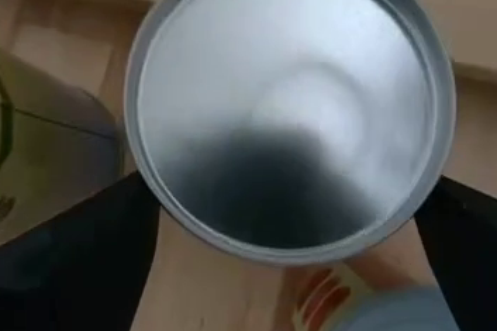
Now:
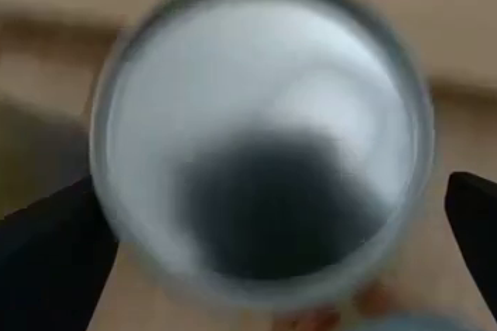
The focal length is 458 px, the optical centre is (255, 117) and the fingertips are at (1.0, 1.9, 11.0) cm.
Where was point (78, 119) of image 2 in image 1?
[96, 91]
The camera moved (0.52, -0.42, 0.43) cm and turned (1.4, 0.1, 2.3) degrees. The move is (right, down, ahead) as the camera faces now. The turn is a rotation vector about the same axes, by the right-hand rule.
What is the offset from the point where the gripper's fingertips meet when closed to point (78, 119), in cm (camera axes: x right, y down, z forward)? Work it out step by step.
Same point in image 1: (96, 91)
Lens distortion: small
Corrected for the turn = (96, 91) rotated by (-1.4, -0.1, -2.3) degrees = (95, 109)
Parallax in x = 95 − 78 = 17 px
Pixels from centre = 95 − 255 = -160 px
Depth = (focal length × move right − pixels from centre × move ahead) ÷ parallax = (458 × 0.52 − (-160) × 0.43) ÷ 17 = (238.16 − (-68.8)) ÷ 17 = 306.96 ÷ 17 = 18.1 cm
Right of the camera = (x − centre x) × depth ÷ focal length = (78 − 255) × 18.1 ÷ 458 = -7.0 cm
Down from the camera = (y − centre y) × depth ÷ focal length = (119 − 117) × 18.1 ÷ 458 = 0.1 cm
Offset = (right, down, depth) − fingertips = (-7.0, 0.1, 18.1) − (1.0, 1.9, 11.0) = (-8.0, -1.8, 7.1) cm
Is that point where the fingertips would close? no
